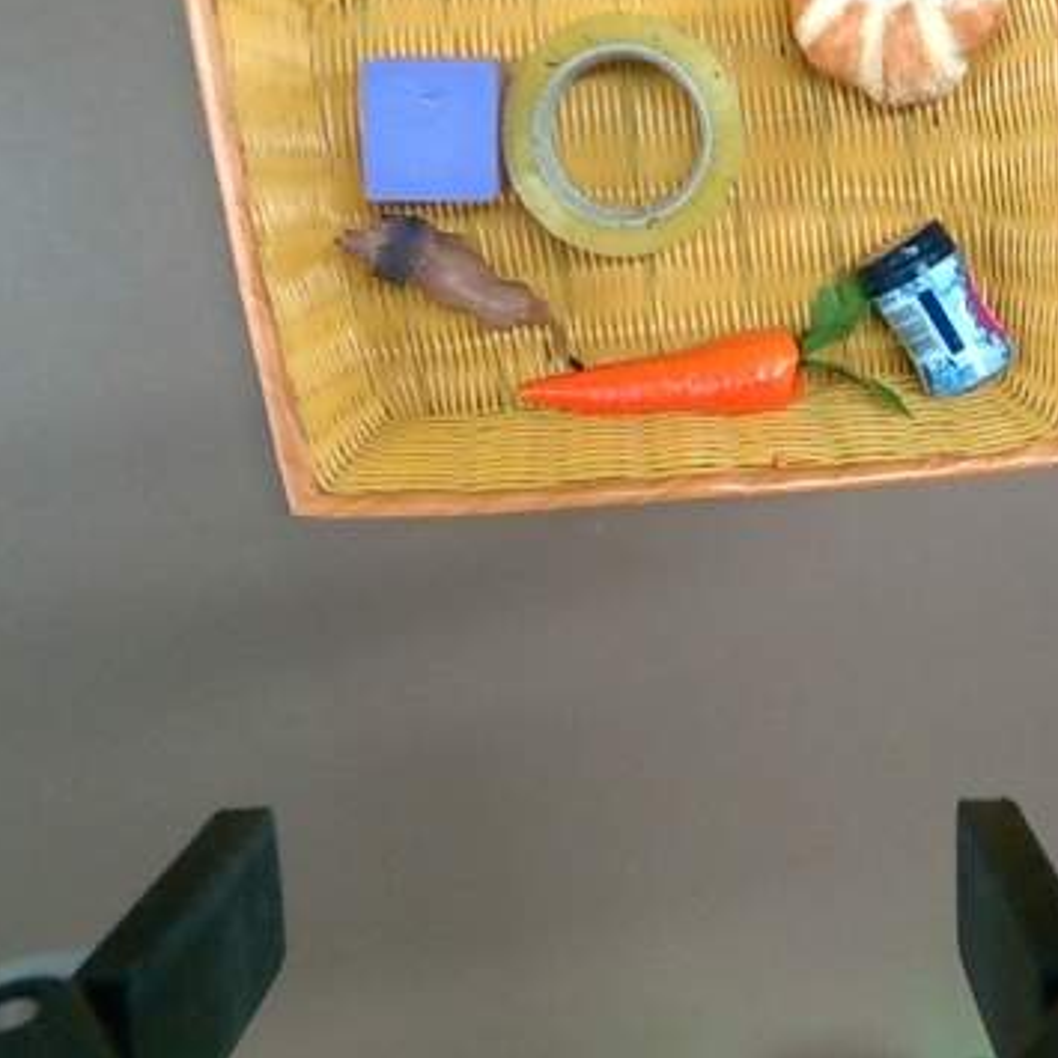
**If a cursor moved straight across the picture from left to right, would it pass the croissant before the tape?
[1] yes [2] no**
2

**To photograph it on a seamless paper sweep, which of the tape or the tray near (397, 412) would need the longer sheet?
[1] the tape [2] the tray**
2

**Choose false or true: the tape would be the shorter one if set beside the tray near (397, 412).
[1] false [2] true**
2

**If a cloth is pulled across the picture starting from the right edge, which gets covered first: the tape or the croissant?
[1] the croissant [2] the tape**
1

